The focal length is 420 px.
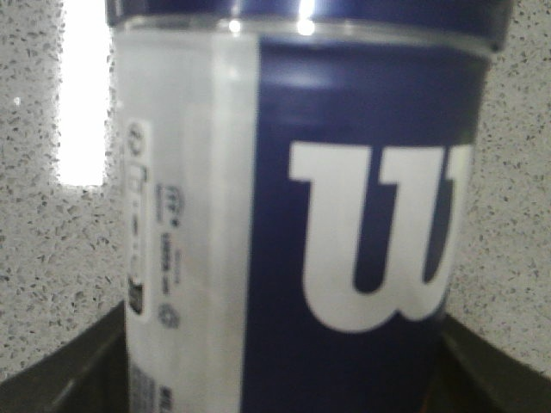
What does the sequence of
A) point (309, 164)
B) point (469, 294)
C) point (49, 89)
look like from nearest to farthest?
1. point (309, 164)
2. point (49, 89)
3. point (469, 294)

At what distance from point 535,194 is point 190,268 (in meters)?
0.210

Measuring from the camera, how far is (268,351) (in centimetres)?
6.0

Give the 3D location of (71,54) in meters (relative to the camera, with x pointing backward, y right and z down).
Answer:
(-0.163, -0.077, -0.054)

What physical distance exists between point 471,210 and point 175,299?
0.597 feet

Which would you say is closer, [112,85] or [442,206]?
[442,206]

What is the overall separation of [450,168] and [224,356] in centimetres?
4.3

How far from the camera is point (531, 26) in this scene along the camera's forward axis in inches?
7.99

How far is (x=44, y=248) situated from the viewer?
16.9 centimetres

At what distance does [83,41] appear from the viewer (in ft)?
0.537

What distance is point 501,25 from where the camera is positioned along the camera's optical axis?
64 millimetres

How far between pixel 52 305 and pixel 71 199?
0.044 metres

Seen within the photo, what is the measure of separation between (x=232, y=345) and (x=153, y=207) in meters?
0.023

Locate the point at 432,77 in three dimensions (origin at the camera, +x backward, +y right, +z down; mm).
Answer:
(-58, 22, -16)

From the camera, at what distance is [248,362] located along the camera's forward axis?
0.200ft

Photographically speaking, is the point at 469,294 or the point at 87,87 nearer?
the point at 87,87

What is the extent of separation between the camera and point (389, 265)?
0.061 meters

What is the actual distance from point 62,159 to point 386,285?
0.146m

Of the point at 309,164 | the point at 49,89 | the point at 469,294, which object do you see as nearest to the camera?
the point at 309,164

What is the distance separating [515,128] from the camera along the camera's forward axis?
20.7cm

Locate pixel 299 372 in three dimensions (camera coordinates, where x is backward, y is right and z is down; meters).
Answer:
(-0.061, 0.004, 0.025)

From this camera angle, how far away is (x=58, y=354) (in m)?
0.070

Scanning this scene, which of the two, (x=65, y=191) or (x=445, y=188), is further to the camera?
(x=65, y=191)
